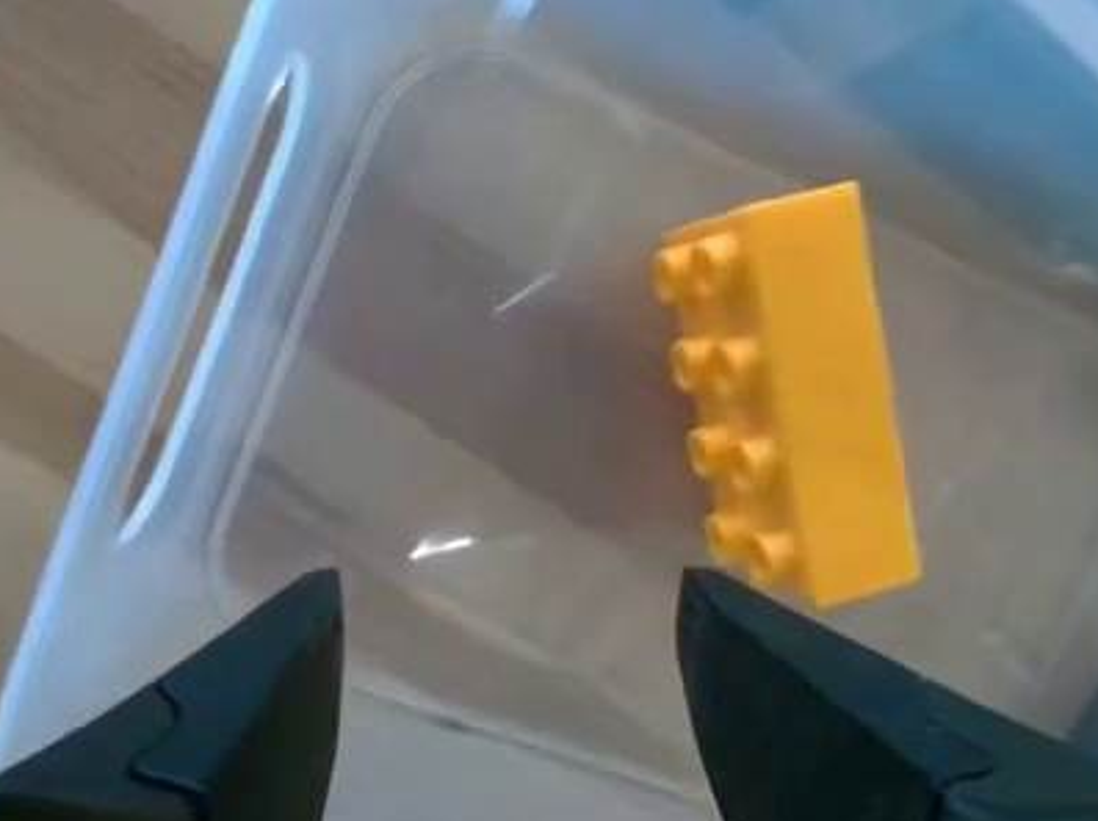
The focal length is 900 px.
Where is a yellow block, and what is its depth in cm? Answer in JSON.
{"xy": [792, 393], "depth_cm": 13.7}
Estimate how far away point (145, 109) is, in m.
0.153
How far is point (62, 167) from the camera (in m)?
0.153
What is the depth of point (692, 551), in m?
0.177
